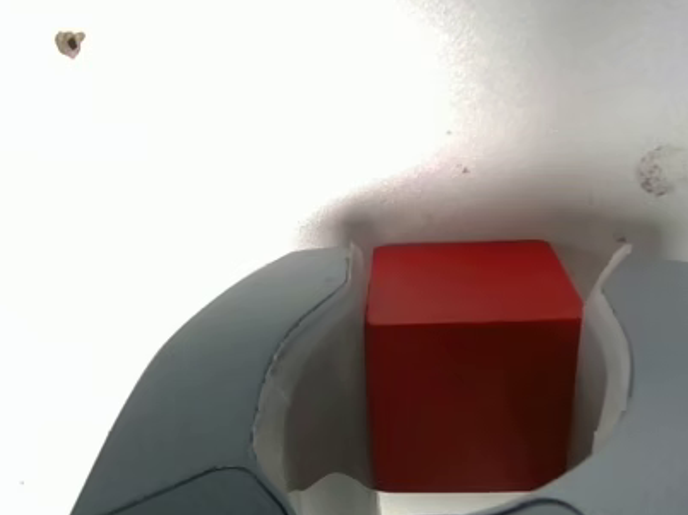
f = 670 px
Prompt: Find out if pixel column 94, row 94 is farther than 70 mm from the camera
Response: yes

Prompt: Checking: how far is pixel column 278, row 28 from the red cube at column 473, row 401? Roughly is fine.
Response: Looks like 84 mm.

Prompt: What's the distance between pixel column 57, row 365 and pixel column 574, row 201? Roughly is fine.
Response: roughly 137 mm

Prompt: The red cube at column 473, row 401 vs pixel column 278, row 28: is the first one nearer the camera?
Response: yes

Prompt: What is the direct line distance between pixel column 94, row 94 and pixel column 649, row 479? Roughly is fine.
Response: About 133 mm, straight-line.

